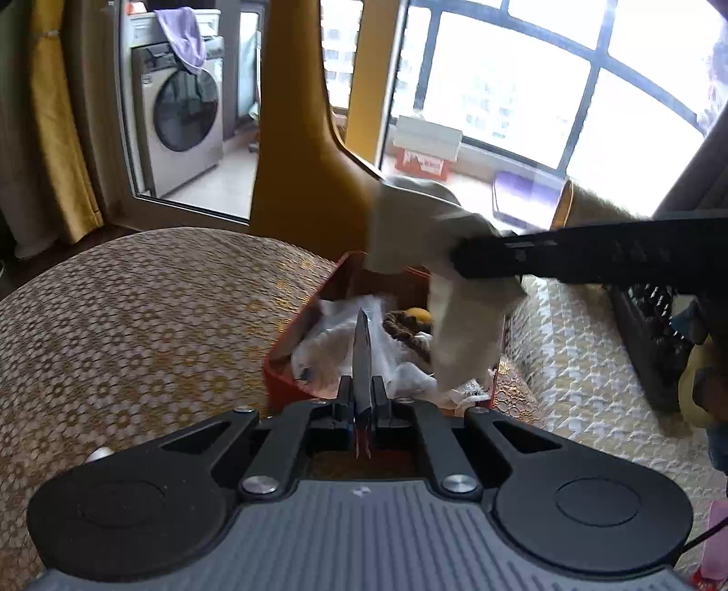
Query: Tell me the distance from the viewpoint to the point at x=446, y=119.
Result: about 76.4in
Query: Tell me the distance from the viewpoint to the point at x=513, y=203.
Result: about 70.2in
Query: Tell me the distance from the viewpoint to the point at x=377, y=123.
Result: about 29.8in
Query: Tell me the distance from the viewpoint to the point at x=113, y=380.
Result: about 10.4in
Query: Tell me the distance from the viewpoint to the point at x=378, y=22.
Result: about 22.9in
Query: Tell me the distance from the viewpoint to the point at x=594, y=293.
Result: about 21.5in
